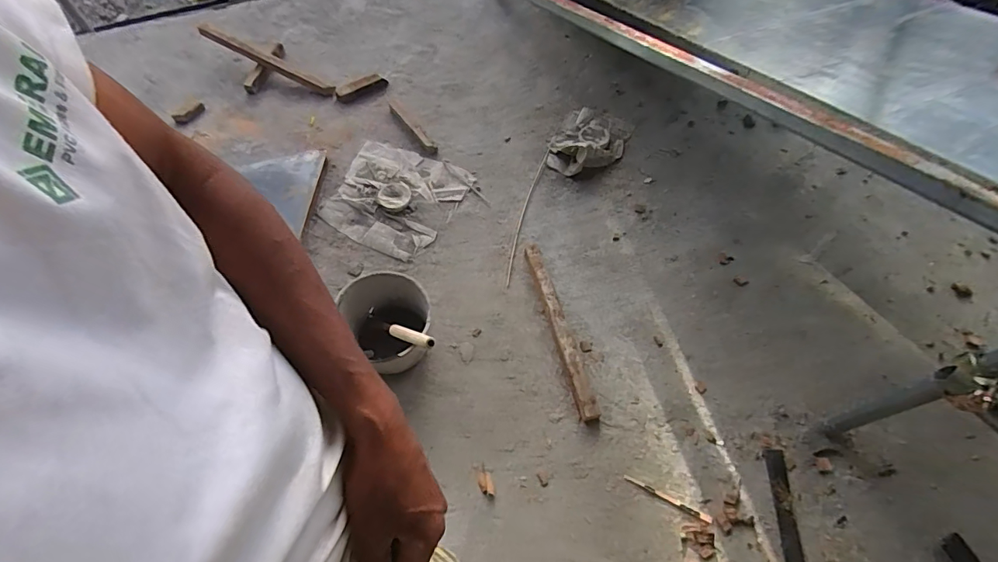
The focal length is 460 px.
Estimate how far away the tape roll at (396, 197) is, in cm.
167.0
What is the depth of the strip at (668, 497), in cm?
121.9
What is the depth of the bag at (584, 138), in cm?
184.2
